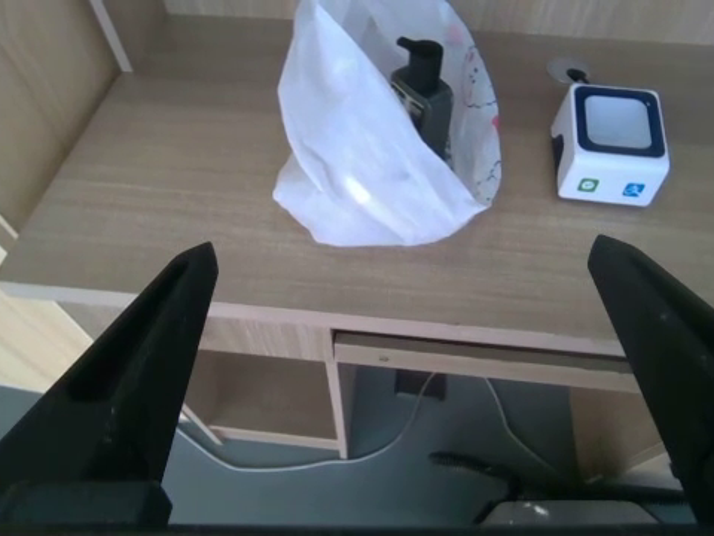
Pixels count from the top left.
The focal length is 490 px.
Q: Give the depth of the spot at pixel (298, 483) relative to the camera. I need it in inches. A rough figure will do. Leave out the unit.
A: 39
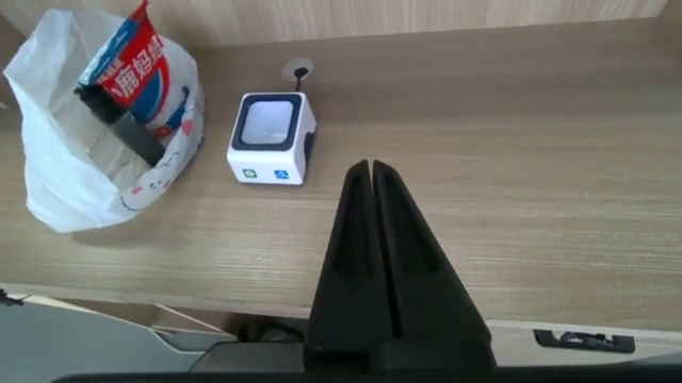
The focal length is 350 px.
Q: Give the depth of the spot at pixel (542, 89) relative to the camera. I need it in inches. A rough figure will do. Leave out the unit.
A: 19
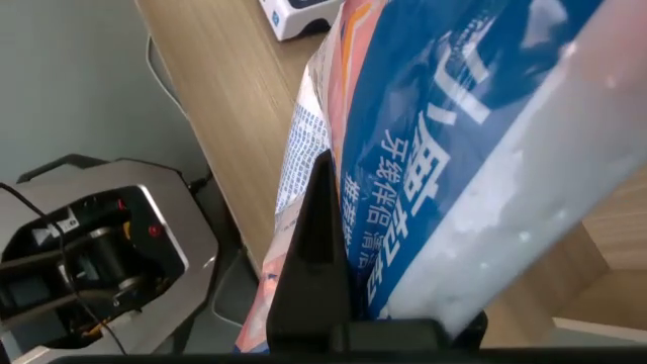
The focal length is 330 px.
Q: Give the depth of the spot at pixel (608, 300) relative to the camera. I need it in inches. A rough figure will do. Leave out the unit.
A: 16
